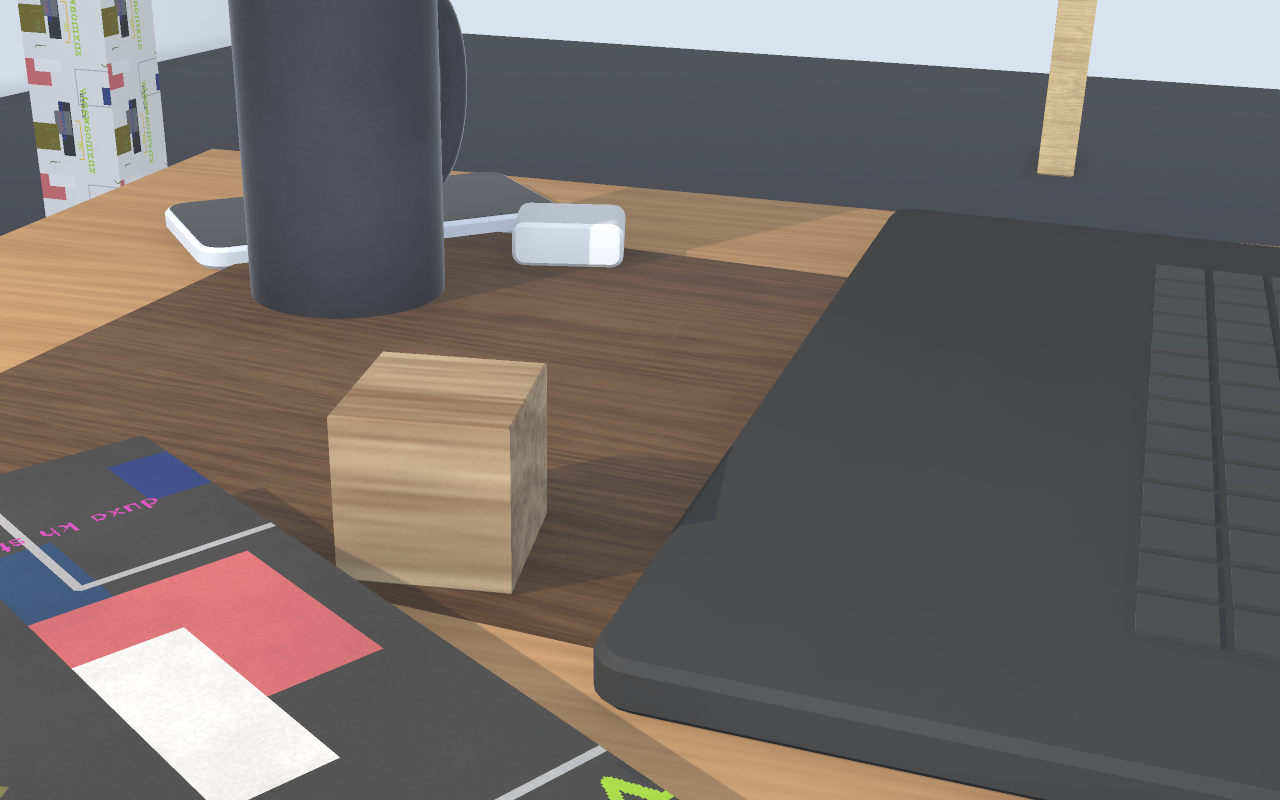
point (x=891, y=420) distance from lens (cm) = 40
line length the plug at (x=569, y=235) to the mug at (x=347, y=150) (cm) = 10
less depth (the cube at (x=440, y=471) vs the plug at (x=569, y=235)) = cube
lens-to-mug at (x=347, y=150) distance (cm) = 47
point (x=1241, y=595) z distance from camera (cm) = 31
